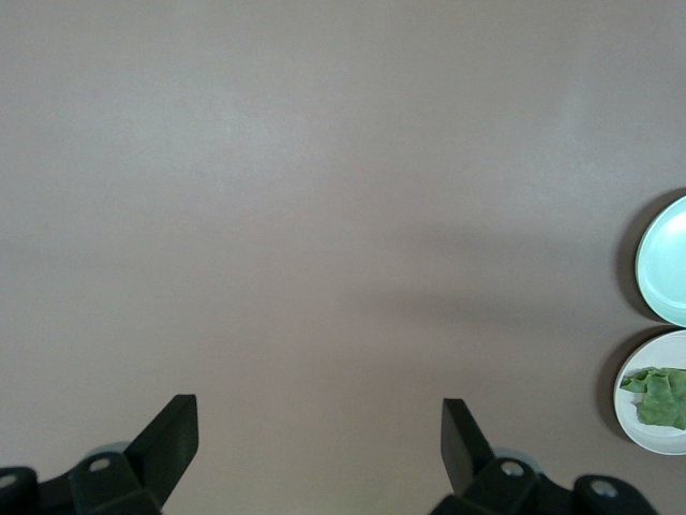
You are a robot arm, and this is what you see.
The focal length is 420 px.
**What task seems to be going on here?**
The gripper may be about to handle the leafy item or the dishes at the right, but it isn't holding anything yet.

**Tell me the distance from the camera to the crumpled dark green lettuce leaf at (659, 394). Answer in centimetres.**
61.0

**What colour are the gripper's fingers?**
Black

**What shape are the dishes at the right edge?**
Round

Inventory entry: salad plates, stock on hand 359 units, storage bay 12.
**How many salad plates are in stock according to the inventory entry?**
The entry lists 359 units of salad plates in stock.

